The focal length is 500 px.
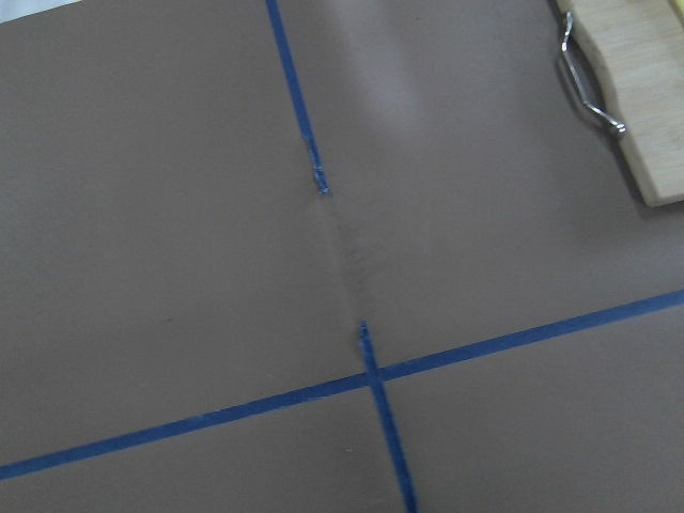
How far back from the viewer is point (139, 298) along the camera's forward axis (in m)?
0.397

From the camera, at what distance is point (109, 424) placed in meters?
0.375

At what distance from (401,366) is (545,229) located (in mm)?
153

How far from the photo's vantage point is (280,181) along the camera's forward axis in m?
0.411

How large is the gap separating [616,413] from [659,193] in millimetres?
163

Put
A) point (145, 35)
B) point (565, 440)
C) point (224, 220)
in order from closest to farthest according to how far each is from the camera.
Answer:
1. point (565, 440)
2. point (224, 220)
3. point (145, 35)

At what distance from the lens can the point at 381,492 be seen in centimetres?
34.9

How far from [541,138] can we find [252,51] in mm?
259

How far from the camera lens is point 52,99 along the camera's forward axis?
1.473ft

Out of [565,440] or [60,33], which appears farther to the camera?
[60,33]

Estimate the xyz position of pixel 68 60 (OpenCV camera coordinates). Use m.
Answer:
(-0.253, -0.184, 0.458)

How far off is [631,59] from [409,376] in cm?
30.6

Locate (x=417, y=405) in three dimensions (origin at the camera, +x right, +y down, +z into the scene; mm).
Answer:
(54, 106, 360)

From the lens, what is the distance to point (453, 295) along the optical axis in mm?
377

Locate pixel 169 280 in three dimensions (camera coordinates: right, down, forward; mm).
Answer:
(-139, 17, 398)

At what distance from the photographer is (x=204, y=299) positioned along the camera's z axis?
0.392 m

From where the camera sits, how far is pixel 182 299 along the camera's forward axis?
394 millimetres

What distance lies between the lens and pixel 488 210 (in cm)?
39.1

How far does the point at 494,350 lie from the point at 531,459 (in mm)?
78

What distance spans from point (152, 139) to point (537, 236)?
0.329 metres

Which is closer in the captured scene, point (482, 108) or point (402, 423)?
point (402, 423)

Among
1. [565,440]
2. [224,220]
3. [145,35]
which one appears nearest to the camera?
[565,440]

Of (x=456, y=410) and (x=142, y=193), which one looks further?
(x=142, y=193)
